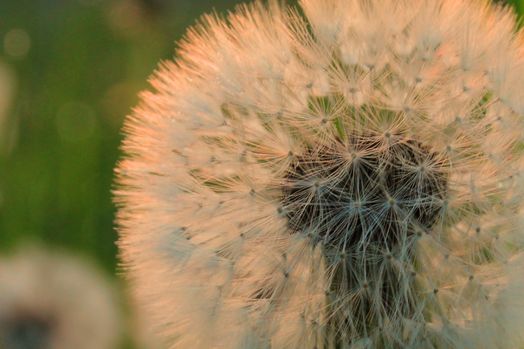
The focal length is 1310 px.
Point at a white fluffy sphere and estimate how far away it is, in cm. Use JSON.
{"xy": [361, 191], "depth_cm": 12.8}
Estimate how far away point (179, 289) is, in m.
0.126
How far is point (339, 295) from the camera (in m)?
0.125
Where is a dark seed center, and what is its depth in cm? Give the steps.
Location: (364, 193)
Endpoints: (281, 200), (445, 186)
Span in the image = √((445 - 281)² + (200 - 186)²) = 165 px
True span ≈ 1.6 cm
Distance = focal length × true span / span in the image = 1310 × 1.6 / 165 = 12.7 cm
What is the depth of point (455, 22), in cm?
12.6
